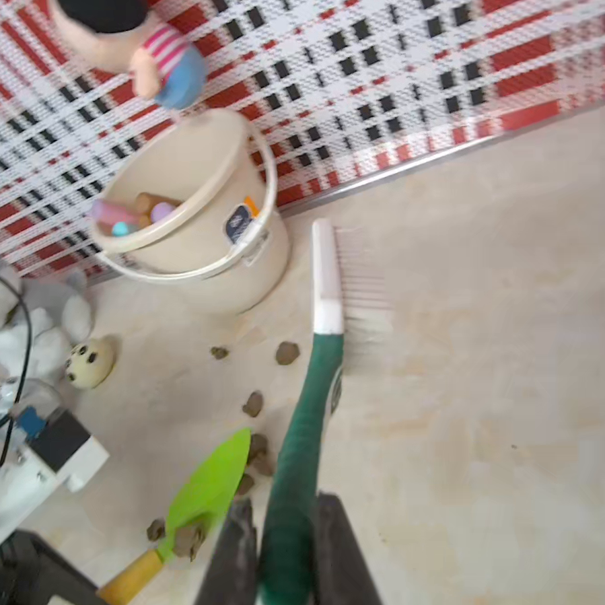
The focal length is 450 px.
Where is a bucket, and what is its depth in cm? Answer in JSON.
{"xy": [216, 249], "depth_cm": 50.3}
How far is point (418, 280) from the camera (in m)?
0.493
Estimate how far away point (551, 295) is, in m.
0.411
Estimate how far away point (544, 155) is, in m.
0.515
